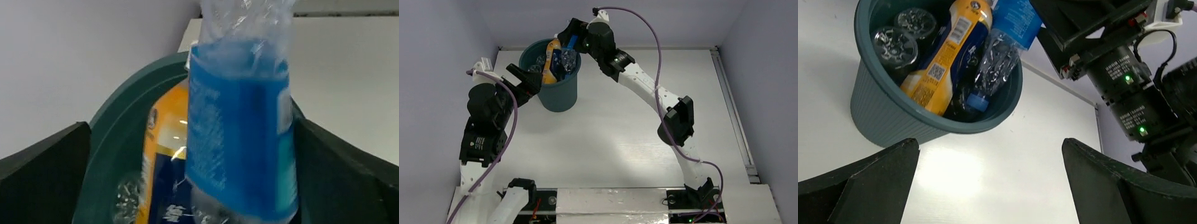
left or right to line up w/ the blue label near <243, 135>? Answer in JSON.
Answer:
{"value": "right"}
Estimate the camera's range to the blue label near <243, 135>. (Unit: metres) Answer in JSON.
Answer:
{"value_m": 0.137}
